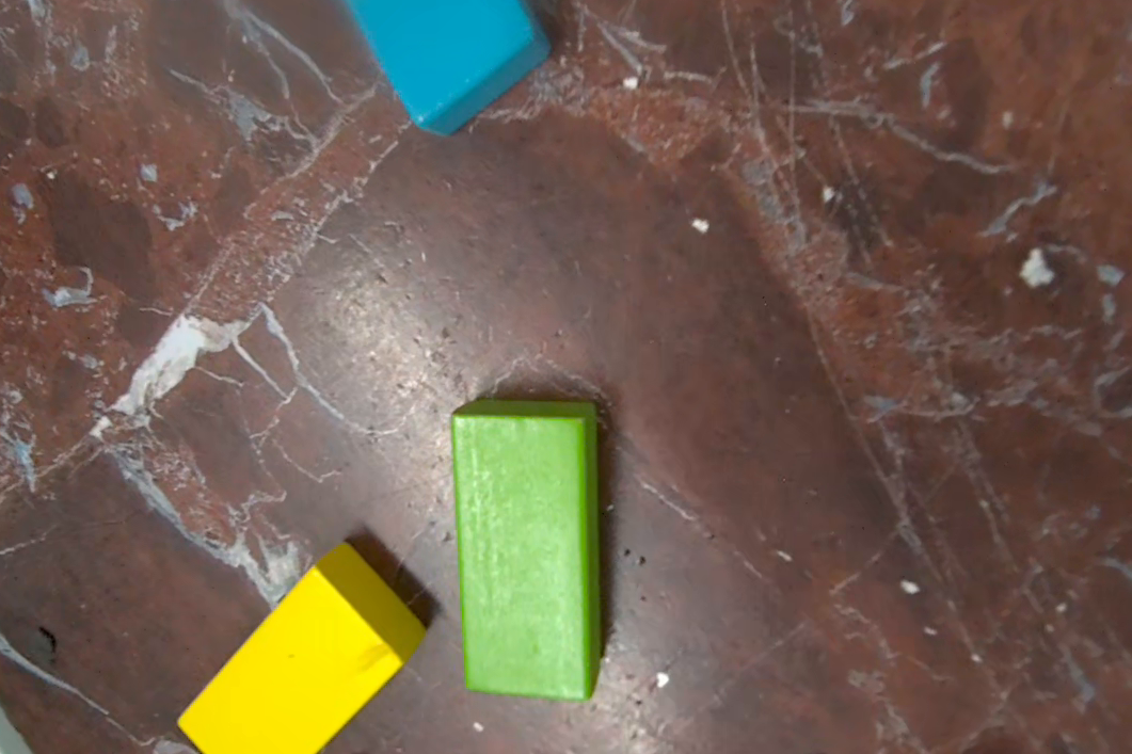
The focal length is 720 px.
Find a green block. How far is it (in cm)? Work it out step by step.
Location: (525, 454)
Endpoints: (524, 402), (530, 696)
Size in pixels = √((530 − 524)² + (696 − 402)²) = 294 px
True size ≈ 6.1 cm
Distance from the camera = focal length × true size ÷ size in pixels = 720 × 6.1 ÷ 294 = 14.9 cm
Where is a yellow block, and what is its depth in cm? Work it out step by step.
Location: (340, 631)
Endpoints: (255, 631), (348, 721)
Size in pixels = √((348 − 255)² + (721 − 631)²) = 129 px
True size ≈ 3.0 cm
Distance from the camera = focal length × true size ÷ size in pixels = 720 × 3.0 ÷ 129 = 16.7 cm
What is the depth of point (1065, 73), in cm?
13.3
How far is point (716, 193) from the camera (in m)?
0.148
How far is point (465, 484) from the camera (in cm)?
15.4
